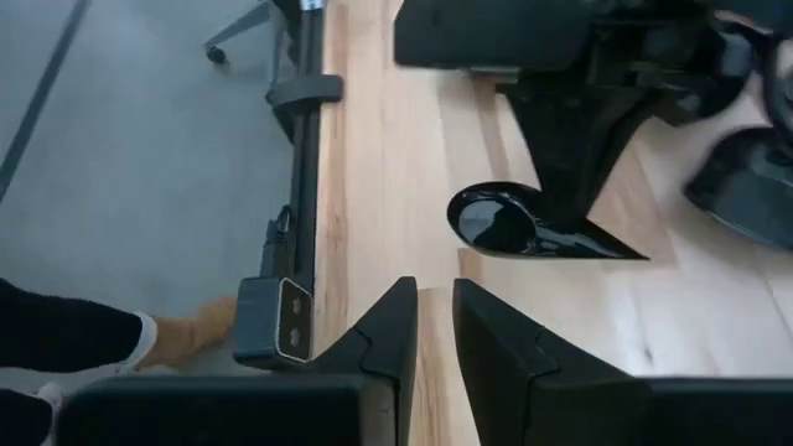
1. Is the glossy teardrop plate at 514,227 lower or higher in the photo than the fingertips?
Higher.
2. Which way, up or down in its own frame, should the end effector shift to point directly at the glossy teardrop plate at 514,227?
Down.
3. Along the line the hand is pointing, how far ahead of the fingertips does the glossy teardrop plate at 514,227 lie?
11.2 cm.
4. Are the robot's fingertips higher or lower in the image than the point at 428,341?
Higher.
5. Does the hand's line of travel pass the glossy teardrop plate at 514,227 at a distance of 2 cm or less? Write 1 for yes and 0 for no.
0
